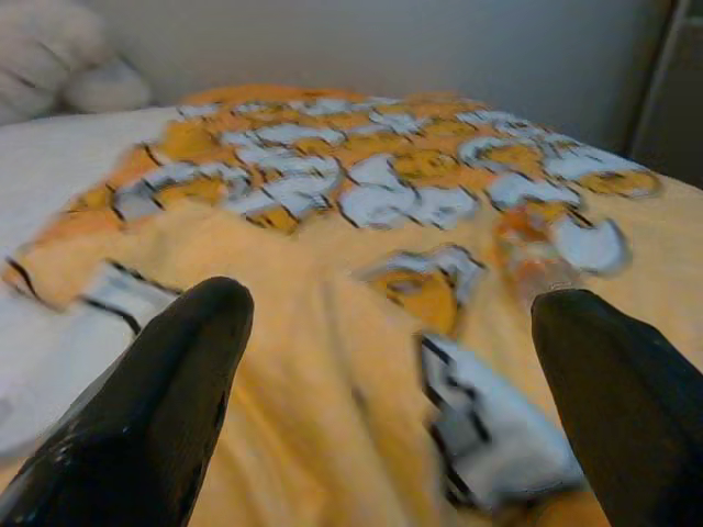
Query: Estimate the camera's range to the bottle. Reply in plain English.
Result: The distance between the lens and the bottle is 383 mm.
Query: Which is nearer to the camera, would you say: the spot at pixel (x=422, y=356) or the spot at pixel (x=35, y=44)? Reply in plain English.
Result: Of the spot at pixel (x=422, y=356) and the spot at pixel (x=35, y=44), nearest the camera position is the spot at pixel (x=422, y=356).
